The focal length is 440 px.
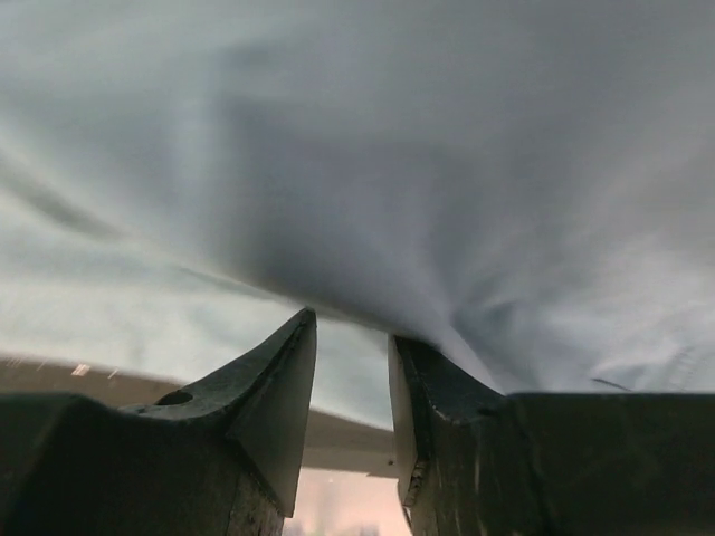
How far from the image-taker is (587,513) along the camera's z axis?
2.9cm

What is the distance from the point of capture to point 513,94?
3.74 inches

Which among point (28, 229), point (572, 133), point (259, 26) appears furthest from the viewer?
point (28, 229)

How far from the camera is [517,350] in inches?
7.27

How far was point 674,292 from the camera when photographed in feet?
0.51

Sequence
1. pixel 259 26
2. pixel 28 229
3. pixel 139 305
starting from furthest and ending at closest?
pixel 139 305
pixel 28 229
pixel 259 26

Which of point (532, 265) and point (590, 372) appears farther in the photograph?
point (590, 372)

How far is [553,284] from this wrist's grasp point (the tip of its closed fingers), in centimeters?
7.1

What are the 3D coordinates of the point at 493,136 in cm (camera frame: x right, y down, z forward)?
(3.0, -3.1, 10.4)

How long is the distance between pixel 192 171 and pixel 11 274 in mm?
84

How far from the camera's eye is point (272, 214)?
0.388 feet

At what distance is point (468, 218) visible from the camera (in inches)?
4.97

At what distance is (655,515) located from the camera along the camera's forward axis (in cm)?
2.8

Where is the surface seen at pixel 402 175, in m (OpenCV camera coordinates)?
(0.009, -0.023, 0.113)

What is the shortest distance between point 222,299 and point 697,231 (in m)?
0.15

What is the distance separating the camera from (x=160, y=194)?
11.3 centimetres

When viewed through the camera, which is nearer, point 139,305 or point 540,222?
point 540,222

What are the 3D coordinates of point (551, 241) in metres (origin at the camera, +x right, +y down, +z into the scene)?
(0.056, -0.007, 0.134)

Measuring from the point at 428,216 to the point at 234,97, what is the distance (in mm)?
60

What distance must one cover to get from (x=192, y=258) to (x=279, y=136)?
5.1 centimetres

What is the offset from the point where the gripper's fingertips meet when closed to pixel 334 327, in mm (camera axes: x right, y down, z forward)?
(-6, 4, 12)

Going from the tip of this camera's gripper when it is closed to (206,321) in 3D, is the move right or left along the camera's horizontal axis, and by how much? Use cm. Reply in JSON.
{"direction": "left", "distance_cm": 5.5}

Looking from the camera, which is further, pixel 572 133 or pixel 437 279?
pixel 437 279

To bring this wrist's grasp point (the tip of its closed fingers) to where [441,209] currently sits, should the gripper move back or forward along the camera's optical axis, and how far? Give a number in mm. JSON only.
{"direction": "back", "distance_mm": 26}

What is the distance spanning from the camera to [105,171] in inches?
4.23

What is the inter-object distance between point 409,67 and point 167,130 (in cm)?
5.6
